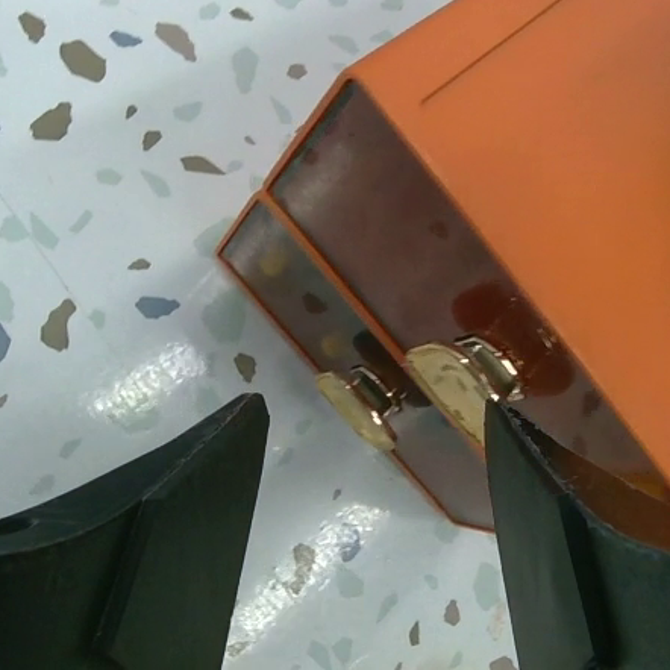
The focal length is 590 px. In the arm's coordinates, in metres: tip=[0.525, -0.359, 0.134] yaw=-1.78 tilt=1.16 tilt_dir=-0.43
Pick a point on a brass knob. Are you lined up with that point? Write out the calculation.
Brass knob: at (358, 396)
Going straight down, the gripper lands at: (263, 433)
Offset right in the picture ~ 0.023 m
Offset up in the picture ~ 0.012 m
Picture right, in the arm's axes = (cos(yaw), sin(yaw)) = (cos(-1.78), sin(-1.78)) = (-0.208, -0.978)
Picture up, in the arm's axes = (-sin(yaw), cos(yaw)) = (0.978, -0.208)
Move = offset right * picture right + offset up * picture up = 0.023 * (-0.208, -0.978) + 0.012 * (0.978, -0.208) = (0.007, -0.025) m
New position = tip + move = (0.525, -0.359) + (0.007, -0.025) = (0.532, -0.384) m
Length of the move = sqrt(0.007**2 + (-0.025)**2) = 0.026 m
Lined up (within 0.02 m)? 0.026 >= 0.02, so no
